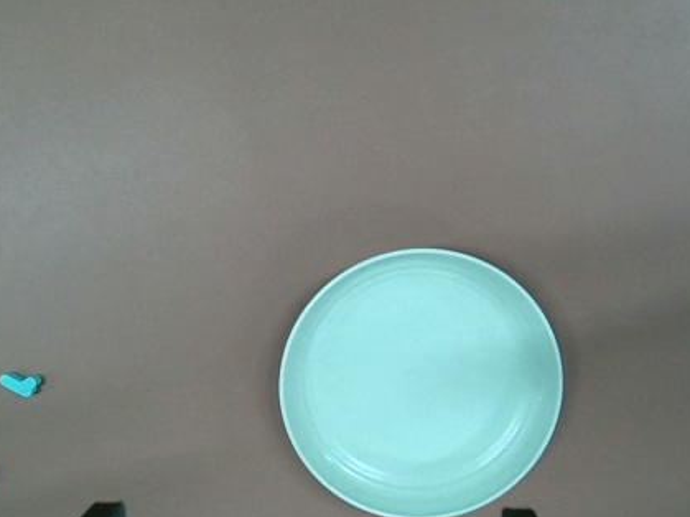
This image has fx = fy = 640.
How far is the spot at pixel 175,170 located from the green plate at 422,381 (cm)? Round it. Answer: 23cm
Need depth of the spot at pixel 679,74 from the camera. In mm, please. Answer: 432mm
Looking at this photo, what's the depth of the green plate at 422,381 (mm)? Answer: 459mm
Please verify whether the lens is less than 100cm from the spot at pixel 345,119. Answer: Yes
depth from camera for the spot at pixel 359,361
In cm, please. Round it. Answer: 46cm
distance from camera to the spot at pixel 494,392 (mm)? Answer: 457mm
